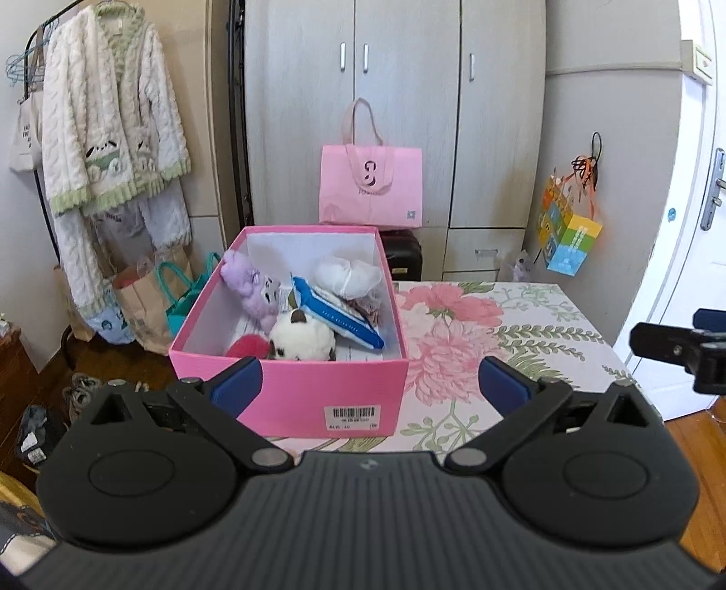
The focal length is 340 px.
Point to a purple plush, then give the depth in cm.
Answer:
(252,288), 40.1 cm

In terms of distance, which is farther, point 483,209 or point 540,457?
point 483,209

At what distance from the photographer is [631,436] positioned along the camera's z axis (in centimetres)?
5.3

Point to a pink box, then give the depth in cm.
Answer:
(290, 390), 26.5 cm

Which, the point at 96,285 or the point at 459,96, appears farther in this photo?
the point at 459,96

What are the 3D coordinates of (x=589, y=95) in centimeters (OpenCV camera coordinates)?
(69.4, -57.5, 76.9)

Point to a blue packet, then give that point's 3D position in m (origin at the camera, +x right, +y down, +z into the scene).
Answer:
[336, 312], at (-0.034, 0.038, 0.379)

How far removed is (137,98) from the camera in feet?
2.533

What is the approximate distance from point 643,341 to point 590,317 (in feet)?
2.871

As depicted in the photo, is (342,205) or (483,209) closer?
(342,205)

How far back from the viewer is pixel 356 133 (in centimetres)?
102.6

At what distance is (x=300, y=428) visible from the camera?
29.5cm

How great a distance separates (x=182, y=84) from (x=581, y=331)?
4.484 ft

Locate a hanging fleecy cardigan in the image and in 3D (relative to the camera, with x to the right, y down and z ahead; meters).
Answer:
(113, 118), at (-0.713, -0.453, 0.673)

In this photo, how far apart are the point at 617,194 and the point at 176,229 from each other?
1474mm

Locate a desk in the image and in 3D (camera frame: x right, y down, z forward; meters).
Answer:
(521,317), at (0.246, 0.061, 0.497)

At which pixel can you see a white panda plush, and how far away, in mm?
(301, 341), 350 mm

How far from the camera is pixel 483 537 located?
0.126 feet

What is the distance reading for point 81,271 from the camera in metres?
0.716

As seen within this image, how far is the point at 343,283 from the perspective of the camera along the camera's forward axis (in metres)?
0.417

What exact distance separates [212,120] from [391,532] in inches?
51.23

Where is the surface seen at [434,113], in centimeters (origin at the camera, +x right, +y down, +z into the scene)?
(22.6, -55.0, 101.1)

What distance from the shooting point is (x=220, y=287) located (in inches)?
15.01
